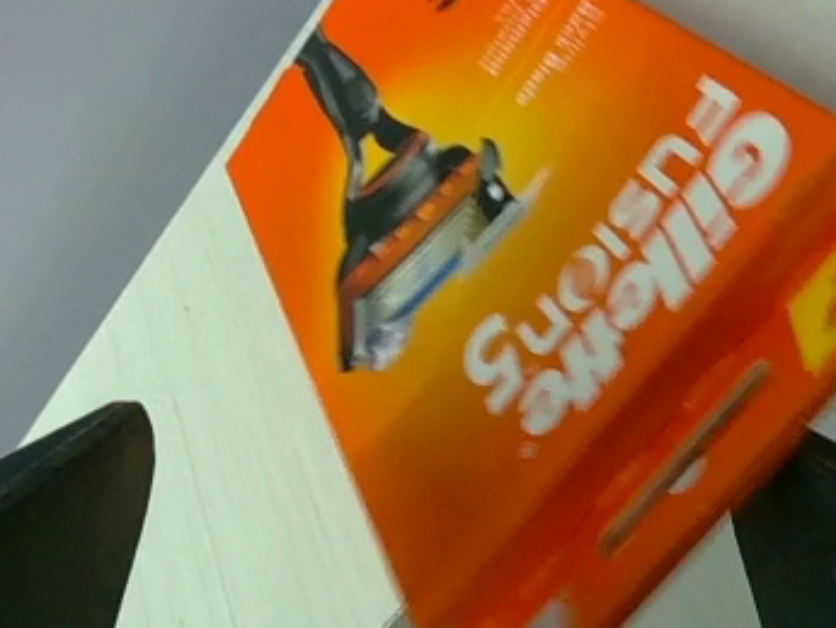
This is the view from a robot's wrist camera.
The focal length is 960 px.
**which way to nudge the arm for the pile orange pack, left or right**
right

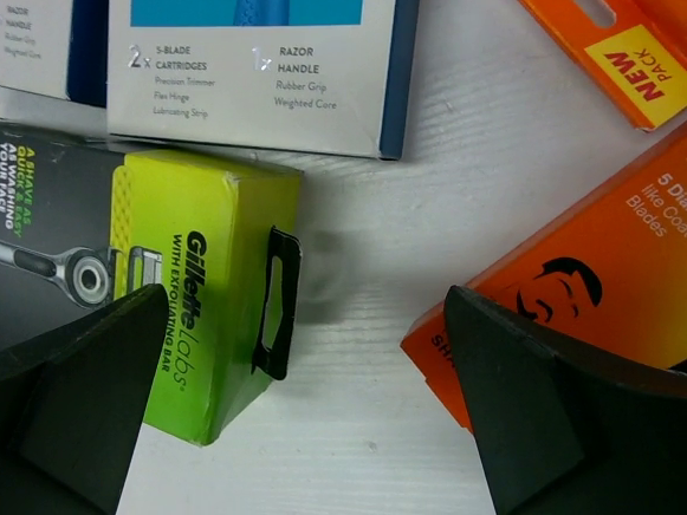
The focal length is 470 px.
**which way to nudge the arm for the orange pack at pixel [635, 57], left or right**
right

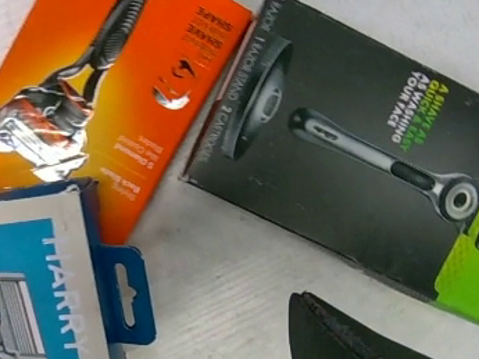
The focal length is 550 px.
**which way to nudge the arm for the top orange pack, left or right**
left

